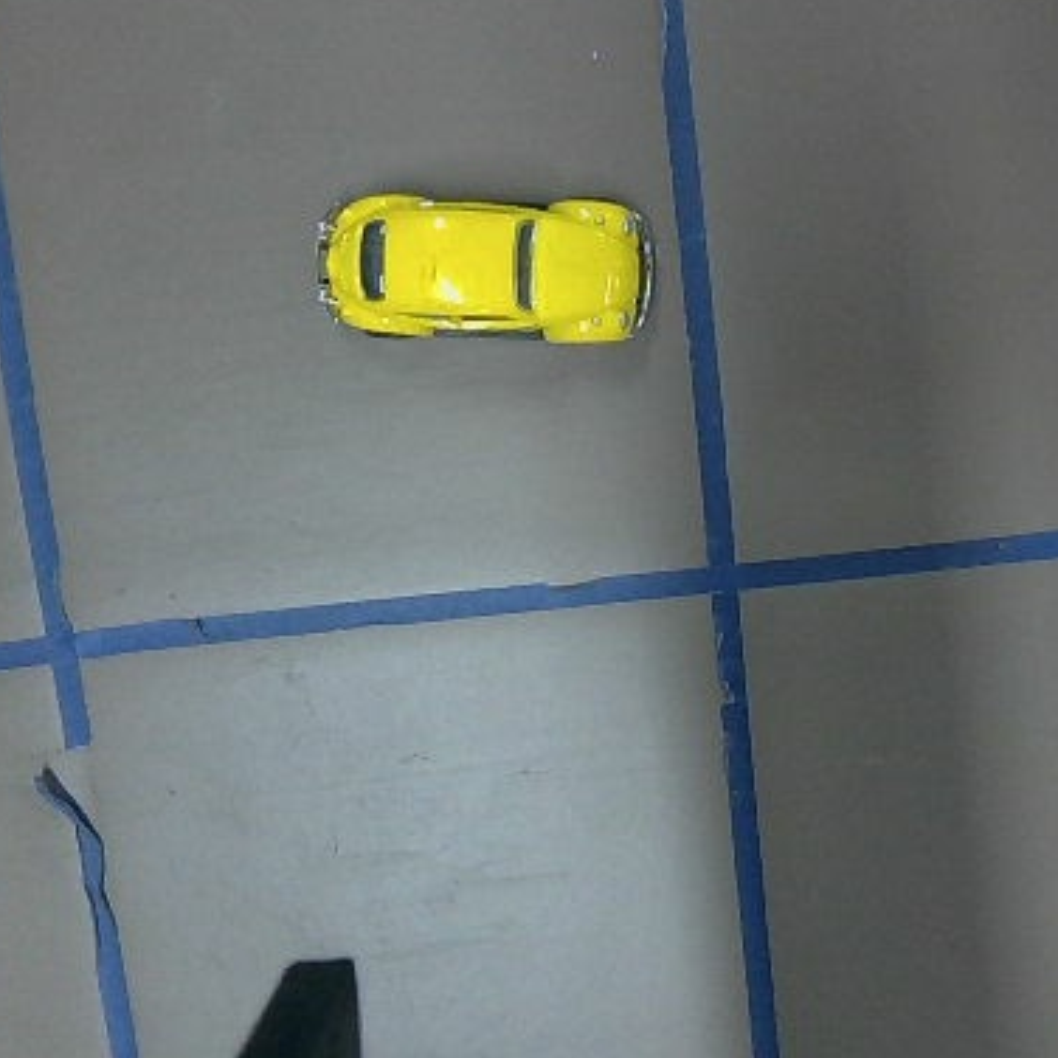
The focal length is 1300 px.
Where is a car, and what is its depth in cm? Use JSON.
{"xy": [409, 265], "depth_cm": 43.3}
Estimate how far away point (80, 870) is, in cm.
48.3
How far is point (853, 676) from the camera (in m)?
0.479
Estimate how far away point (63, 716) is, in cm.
47.6
